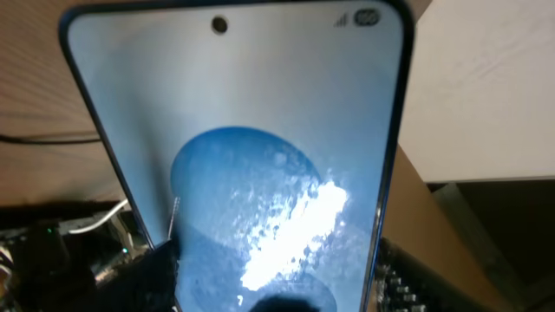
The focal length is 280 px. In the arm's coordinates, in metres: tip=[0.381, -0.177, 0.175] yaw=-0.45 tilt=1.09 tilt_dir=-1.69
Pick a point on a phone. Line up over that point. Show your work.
Phone: pixel (244, 92)
Spot straight below the gripper: (276, 256)
Gap right in the image ≈ 0.017 m (measured parallel to the ground, though from here the point appears left of the landing spot)
Gap up in the image ≈ 0.033 m
Image right, in the arm's axes = (cos(yaw), sin(yaw)) = (cos(-0.45), sin(-0.45)) = (0.900, -0.435)
Image up, in the arm's axes = (-sin(yaw), cos(yaw)) = (0.435, 0.900)
Move = gap right · image right + gap up · image up = 0.017 · (0.900, -0.435) + 0.033 · (0.435, 0.900) = (0.030, 0.022) m
Goal = tip + move = (0.381, -0.177) + (0.030, 0.022) = (0.411, -0.155) m
Length of the move = √(0.030² + 0.022²) = 0.037 m
Lined up to begin with (within 0.02 m)? 0.037 ≥ 0.02, so no
